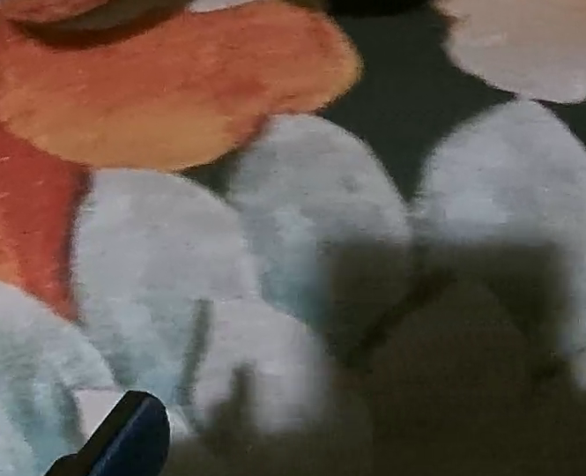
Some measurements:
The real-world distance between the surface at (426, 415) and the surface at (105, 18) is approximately 20.6 centimetres.
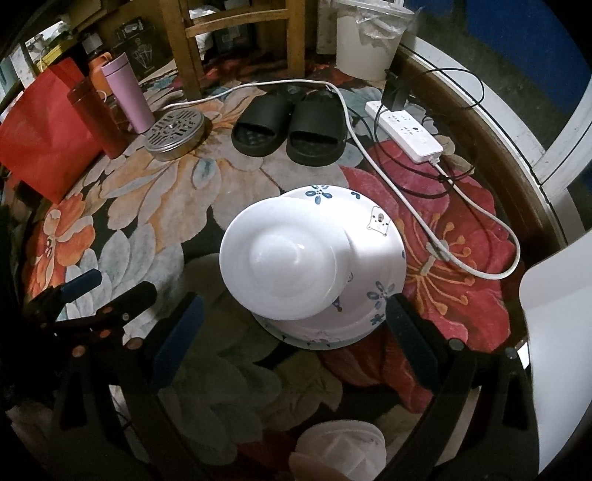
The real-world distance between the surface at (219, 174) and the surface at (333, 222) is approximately 24.6 centimetres.
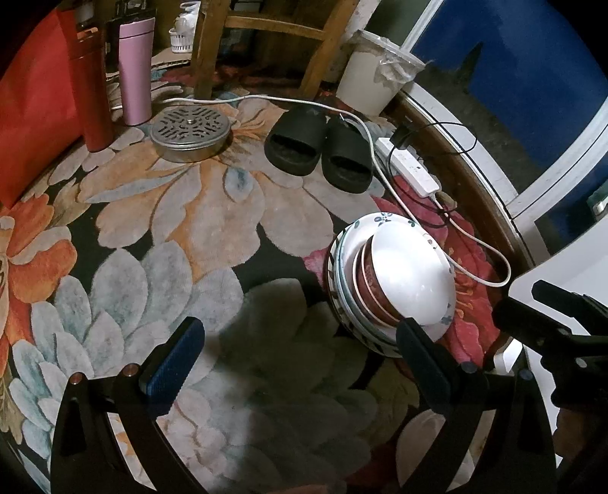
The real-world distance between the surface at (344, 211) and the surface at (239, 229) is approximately 17.3 centimetres.
